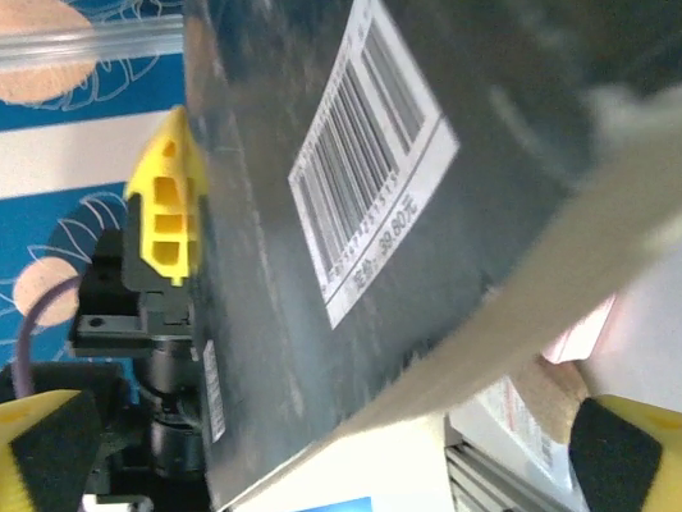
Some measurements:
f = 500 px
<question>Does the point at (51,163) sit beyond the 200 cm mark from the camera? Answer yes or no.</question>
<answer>no</answer>
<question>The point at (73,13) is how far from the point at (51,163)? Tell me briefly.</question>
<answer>It's about 23 cm.</answer>
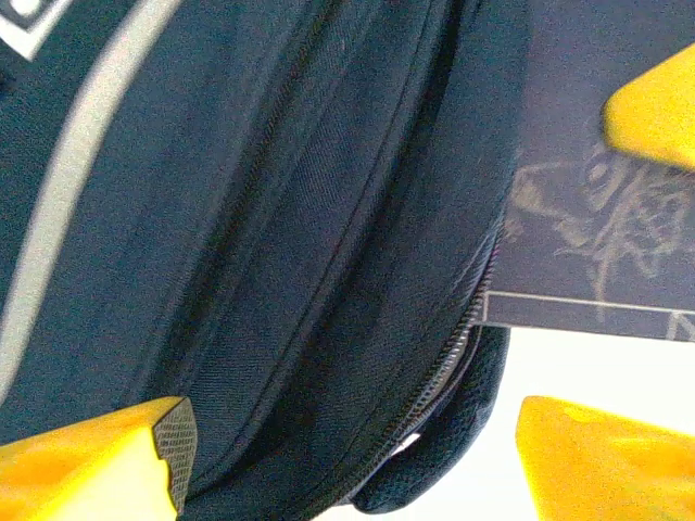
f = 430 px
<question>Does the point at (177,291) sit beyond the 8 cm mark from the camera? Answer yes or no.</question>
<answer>yes</answer>
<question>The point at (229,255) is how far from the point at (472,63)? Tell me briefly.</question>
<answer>It's about 9 cm.</answer>
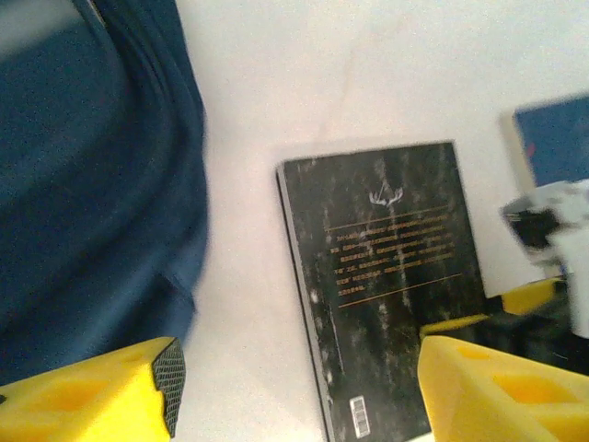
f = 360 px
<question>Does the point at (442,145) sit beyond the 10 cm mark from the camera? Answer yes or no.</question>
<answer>yes</answer>
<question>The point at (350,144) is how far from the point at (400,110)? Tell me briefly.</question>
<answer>It's about 5 cm.</answer>
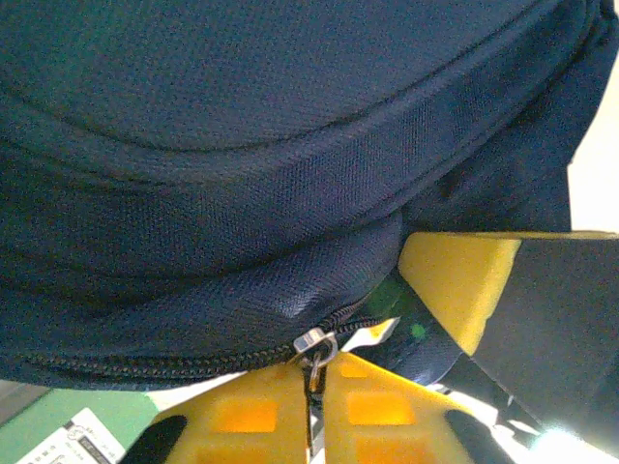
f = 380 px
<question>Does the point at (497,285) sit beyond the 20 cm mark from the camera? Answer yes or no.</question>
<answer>no</answer>
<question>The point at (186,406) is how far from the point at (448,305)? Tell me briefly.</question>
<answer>It's about 7 cm.</answer>
